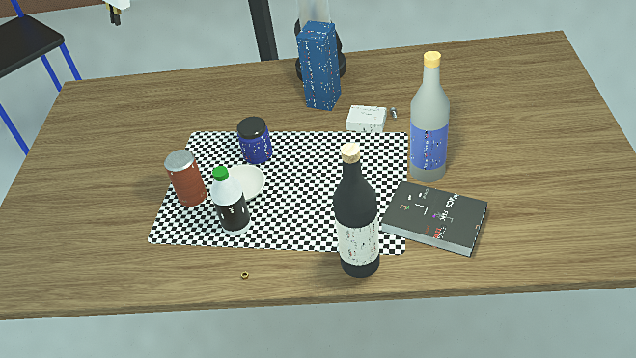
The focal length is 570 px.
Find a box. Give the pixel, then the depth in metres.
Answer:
(366, 119), 1.358 metres

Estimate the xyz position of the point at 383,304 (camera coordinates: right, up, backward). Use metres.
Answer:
(0.221, -0.424, -1.934)

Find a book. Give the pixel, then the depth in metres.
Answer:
(434, 217), 1.130 metres

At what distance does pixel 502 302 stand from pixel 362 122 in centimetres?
91.5

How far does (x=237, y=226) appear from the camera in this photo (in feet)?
3.832

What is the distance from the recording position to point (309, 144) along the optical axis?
1362 mm

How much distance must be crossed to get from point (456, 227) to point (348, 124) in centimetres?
39.3

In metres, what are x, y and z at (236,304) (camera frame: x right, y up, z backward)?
(-0.156, -0.242, -1.088)

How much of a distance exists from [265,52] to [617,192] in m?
1.700

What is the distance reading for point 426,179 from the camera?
1.229 metres

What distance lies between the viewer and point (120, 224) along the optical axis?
124.5 centimetres

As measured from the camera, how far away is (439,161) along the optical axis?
1.198m

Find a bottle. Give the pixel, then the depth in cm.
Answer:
(230, 203), 111.6 cm

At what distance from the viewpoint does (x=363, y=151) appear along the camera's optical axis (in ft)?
4.350

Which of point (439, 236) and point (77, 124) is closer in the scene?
point (439, 236)

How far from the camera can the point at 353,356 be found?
5.954 ft

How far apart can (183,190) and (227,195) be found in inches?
6.19

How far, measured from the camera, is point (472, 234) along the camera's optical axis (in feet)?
3.582

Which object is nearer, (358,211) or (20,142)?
(358,211)

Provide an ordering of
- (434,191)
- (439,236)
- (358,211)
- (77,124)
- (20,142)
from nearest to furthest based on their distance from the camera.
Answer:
(358,211)
(439,236)
(434,191)
(77,124)
(20,142)
